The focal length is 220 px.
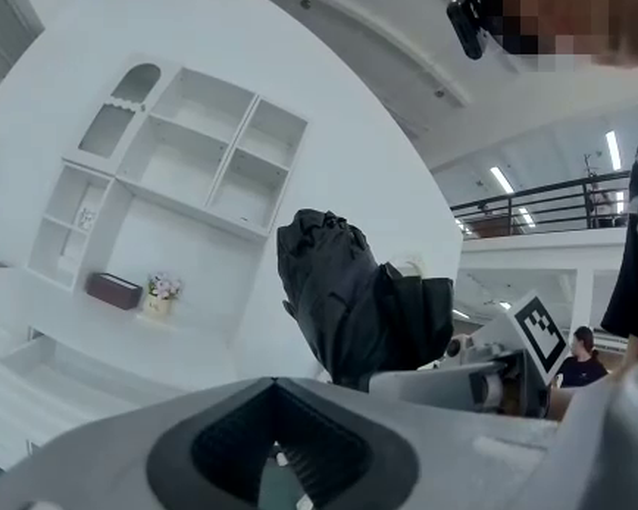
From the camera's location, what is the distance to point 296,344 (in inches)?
46.13

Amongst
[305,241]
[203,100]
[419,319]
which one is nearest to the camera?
[419,319]

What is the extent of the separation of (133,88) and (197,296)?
105.4 cm

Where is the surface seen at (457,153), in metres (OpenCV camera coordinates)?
(3.236, -2.292, 4.657)

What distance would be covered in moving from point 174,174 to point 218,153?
0.257 meters

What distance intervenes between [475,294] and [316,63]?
6.225 metres

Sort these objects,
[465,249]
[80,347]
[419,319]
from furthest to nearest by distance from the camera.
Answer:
[465,249] → [80,347] → [419,319]

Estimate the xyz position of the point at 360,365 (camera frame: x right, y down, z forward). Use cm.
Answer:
(2.9, 7.0, 13.6)

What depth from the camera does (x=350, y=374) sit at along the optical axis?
0.135 metres

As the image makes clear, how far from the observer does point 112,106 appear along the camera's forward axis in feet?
1.952

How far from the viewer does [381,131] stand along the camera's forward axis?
159.0 cm

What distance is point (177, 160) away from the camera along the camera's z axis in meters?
0.927

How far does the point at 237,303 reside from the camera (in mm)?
991

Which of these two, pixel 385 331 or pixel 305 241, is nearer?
pixel 385 331

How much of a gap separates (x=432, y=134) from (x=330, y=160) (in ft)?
18.021

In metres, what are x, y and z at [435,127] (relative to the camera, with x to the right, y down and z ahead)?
(3.078, -3.225, 5.161)

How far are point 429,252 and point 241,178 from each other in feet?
4.862

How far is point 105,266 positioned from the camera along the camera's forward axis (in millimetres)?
733

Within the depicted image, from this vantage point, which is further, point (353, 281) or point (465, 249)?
point (465, 249)

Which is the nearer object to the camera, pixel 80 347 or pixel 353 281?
pixel 353 281

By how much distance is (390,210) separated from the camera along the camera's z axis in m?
1.547

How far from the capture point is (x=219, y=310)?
38.77 inches

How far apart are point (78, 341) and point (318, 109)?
166.1 centimetres
